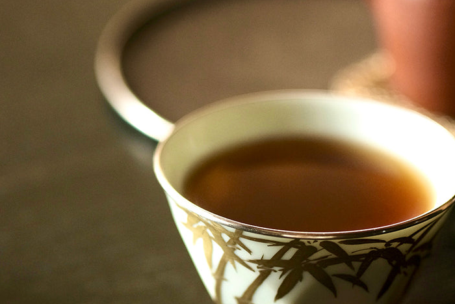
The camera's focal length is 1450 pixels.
**Question:** Please, the length of the amber tea liquid near <309, 185>? Tell me briefly.
**Answer:** Somewhere around 58 mm.

